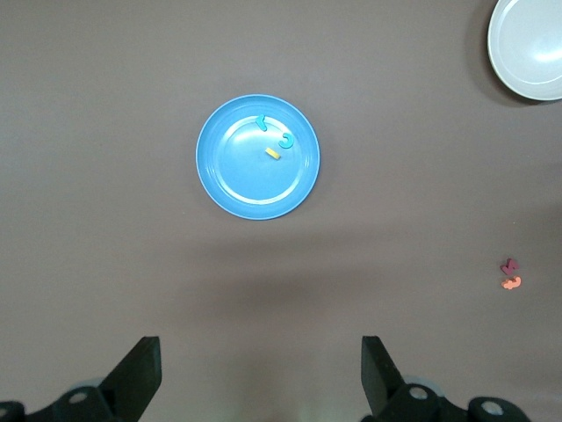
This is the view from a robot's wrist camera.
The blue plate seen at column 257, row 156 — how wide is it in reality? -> Maybe 7.8 inches.
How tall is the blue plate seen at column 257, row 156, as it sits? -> I'd say 0.7 inches.
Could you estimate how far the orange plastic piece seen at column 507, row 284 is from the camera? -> Maybe 23.4 inches.
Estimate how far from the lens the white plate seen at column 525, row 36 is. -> The white plate seen at column 525, row 36 sits about 20.6 inches away.
